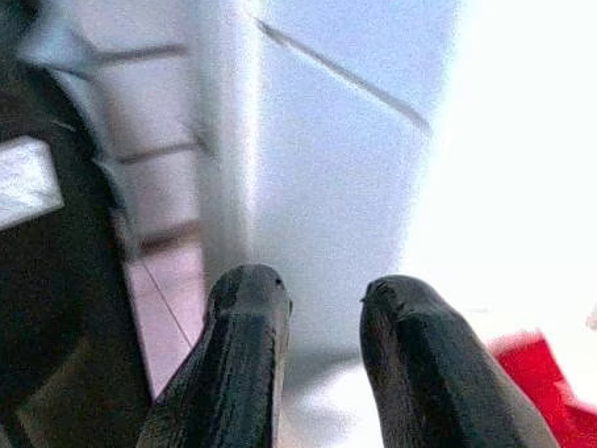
**Question:** Is the spot at pixel x=370, y=138 nearer to the point the photo was taken from than the spot at pixel x=229, y=34? (yes/no)
**Answer:** Yes

**Question:** Please compute the straight-line distance between the spot at pixel x=268, y=162 and the spot at pixel x=92, y=206.
**Answer:** ~127 millimetres

**Question:** Tell me: the spot at pixel x=92, y=206 or the spot at pixel x=330, y=70, which is nearer the camera?
**Answer:** The spot at pixel x=330, y=70

**Question:** What's the distance between the spot at pixel x=370, y=138 and the spot at pixel x=313, y=128?
**Answer:** ~42 millimetres

**Question:** please estimate depth for the spot at pixel x=313, y=128
**Answer:** ~260 millimetres

